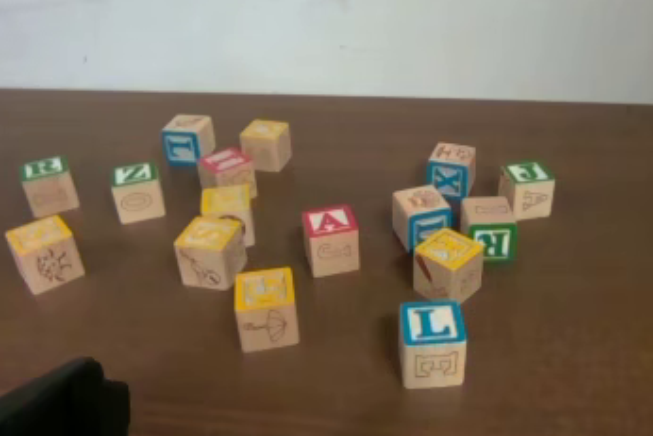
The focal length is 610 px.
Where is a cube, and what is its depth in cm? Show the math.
Pixel: (429, 321)
Opposite edges: (432, 303), (435, 387)
Apparent span = √((435 - 432)² + (387 - 303)²) = 84 px
True span ≈ 4.2 cm
Distance from the camera = focal length · true span / apparent span = 610 · 4.2 / 84 = 30.5 cm
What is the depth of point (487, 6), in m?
0.58
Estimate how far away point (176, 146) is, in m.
0.49
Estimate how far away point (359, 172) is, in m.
0.49
